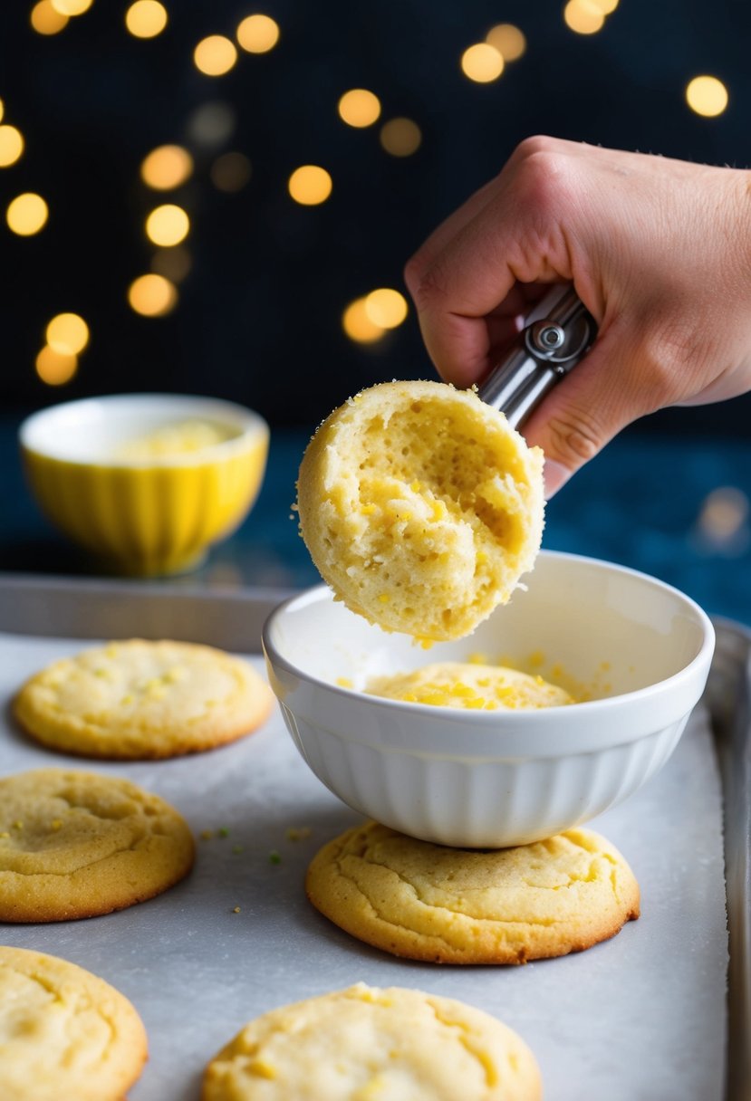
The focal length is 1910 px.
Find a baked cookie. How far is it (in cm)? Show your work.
Location: (471, 895)
Edge pixels: (306, 888), (637, 902)
Apparent size = sqrt((637 - 306)**2 + (902 - 888)**2) = 331 px
Real size ~ 8.5 cm
Distance = focal length * real size / apparent size = 1910 * 8.5 / 331 = 49.0 cm
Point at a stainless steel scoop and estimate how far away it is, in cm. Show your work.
Location: (540, 355)
Edge pixels: (500, 409), (581, 300)
Apparent size = sqrt((581 - 500)**2 + (409 - 300)**2) = 136 px
Real size ~ 3.7 cm
Distance = focal length * real size / apparent size = 1910 * 3.7 / 136 = 52.0 cm
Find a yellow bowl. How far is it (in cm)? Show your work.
Location: (146, 475)
Edge pixels: (26, 472), (262, 478)
Apparent size = sqrt((262 - 26)**2 + (478 - 472)**2) = 236 px
Real size ~ 9.5 cm
Distance = focal length * real size / apparent size = 1910 * 9.5 / 236 = 76.9 cm
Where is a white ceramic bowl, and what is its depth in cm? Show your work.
Location: (498, 747)
Edge pixels: (293, 733), (706, 677)
Apparent size = sqrt((706 - 293)**2 + (733 - 677)**2) = 417 px
Real size ~ 10.6 cm
Distance = focal length * real size / apparent size = 1910 * 10.6 / 417 = 48.6 cm
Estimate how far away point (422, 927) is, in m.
0.480
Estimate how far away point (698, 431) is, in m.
0.976
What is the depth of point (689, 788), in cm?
57.2
